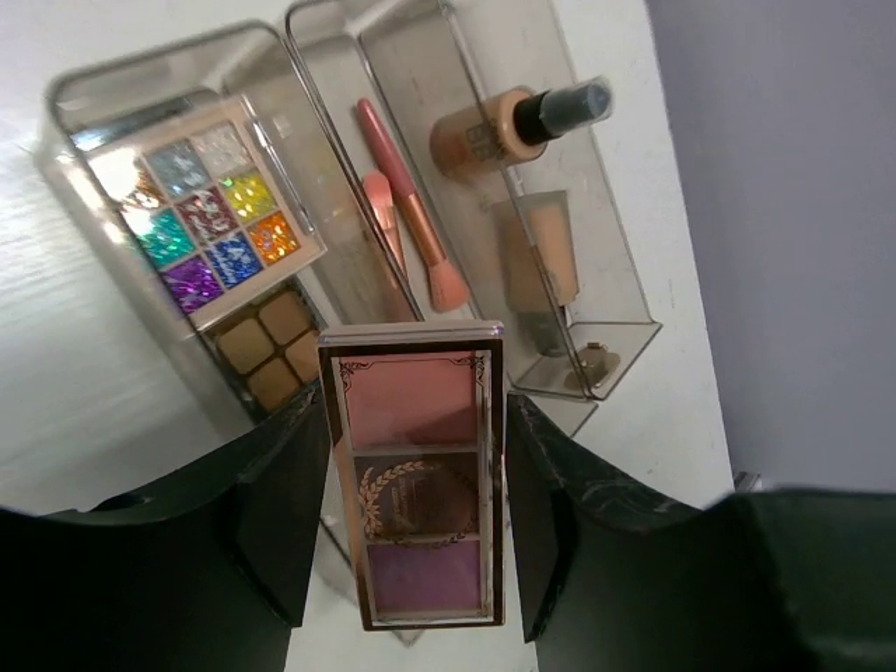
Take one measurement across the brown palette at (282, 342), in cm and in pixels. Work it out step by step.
Actual size ~ 4.1 cm
Edge pixels: (236, 374), (313, 323)
Size in the image = sqrt((313 - 236)**2 + (374 - 323)**2) = 92 px
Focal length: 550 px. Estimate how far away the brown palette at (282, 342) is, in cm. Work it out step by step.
Depth = focal length * actual size / size in the image = 550 * 4.1 / 92 = 24.5 cm
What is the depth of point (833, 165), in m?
0.46
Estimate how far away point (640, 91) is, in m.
0.45
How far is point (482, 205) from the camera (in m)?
0.29
